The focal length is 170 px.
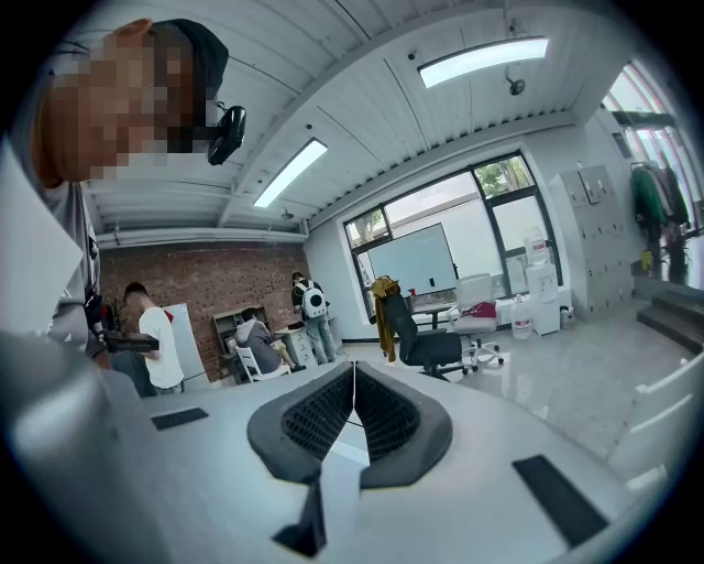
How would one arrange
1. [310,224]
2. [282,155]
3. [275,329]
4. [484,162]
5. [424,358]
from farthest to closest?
[310,224]
[275,329]
[484,162]
[282,155]
[424,358]

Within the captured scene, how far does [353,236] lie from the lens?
338.5cm

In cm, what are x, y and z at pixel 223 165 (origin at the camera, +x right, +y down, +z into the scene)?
(-144.2, -129.1, 135.0)

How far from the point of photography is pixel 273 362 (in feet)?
5.82

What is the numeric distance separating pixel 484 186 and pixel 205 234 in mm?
4247

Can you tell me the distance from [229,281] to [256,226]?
1262 millimetres

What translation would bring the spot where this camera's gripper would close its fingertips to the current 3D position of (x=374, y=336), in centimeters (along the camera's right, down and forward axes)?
(42.6, 101.8, 300.9)

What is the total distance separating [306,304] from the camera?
229.4cm

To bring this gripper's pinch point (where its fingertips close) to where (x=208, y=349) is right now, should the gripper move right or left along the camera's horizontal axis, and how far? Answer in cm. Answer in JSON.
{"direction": "left", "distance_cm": 211.8}

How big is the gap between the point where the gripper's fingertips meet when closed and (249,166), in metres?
2.11

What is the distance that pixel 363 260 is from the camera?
3386 mm

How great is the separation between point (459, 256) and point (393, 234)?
1.20 meters

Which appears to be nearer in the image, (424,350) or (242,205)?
(424,350)

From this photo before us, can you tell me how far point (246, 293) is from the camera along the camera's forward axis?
260.1 centimetres

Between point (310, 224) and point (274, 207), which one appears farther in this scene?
point (310, 224)

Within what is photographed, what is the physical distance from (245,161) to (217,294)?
6.461ft

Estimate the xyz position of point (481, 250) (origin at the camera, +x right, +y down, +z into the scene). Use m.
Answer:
(1.973, -0.473, 2.162)

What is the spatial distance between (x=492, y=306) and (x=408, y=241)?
1.32 meters

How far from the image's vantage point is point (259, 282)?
2.83 m

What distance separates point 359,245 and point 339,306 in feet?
4.45

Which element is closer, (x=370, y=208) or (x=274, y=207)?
(x=274, y=207)

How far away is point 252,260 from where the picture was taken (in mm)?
2805

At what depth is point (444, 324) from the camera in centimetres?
229.0

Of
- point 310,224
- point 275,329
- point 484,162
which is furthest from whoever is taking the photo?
point 310,224

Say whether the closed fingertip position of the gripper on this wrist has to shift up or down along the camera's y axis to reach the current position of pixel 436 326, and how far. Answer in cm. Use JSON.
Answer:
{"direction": "down", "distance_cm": 42.9}

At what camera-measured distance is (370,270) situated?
334.5cm

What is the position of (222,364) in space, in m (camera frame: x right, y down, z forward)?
(-1.981, 1.259, 1.990)
